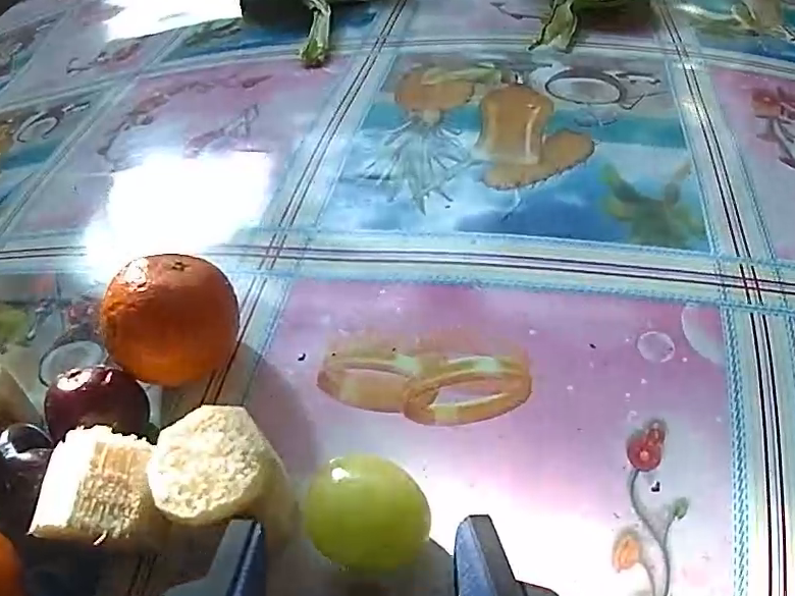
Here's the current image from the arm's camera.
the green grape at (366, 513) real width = 25 millimeters.
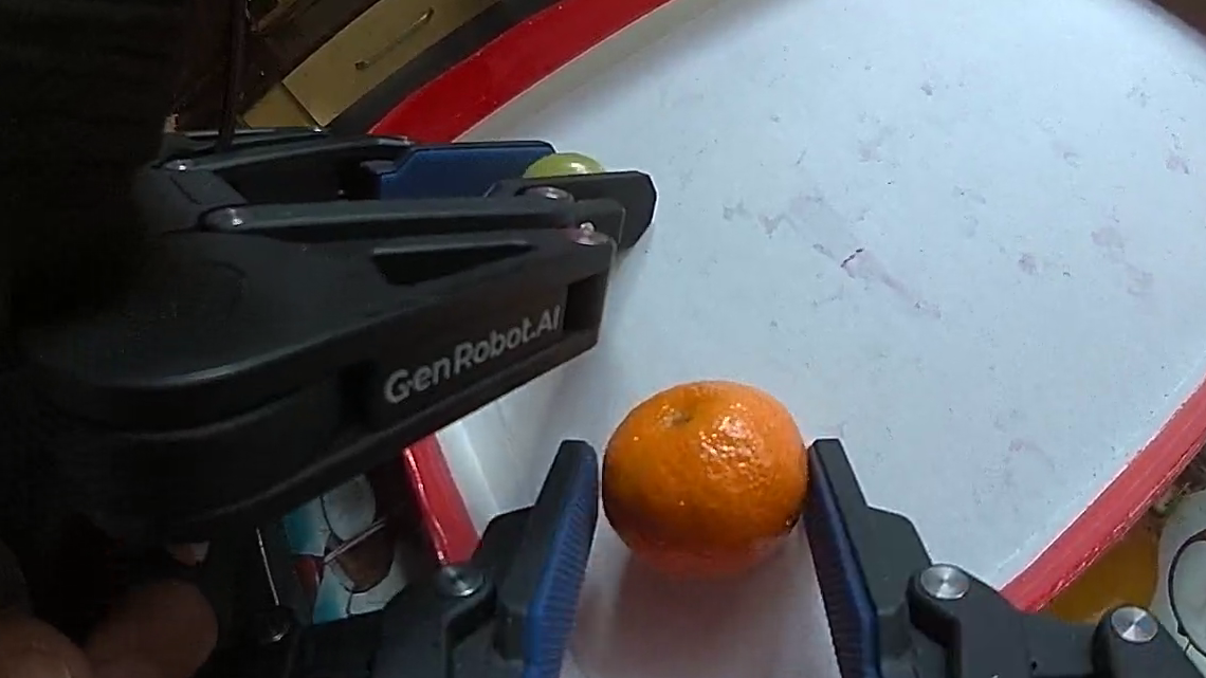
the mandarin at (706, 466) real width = 35 millimeters.
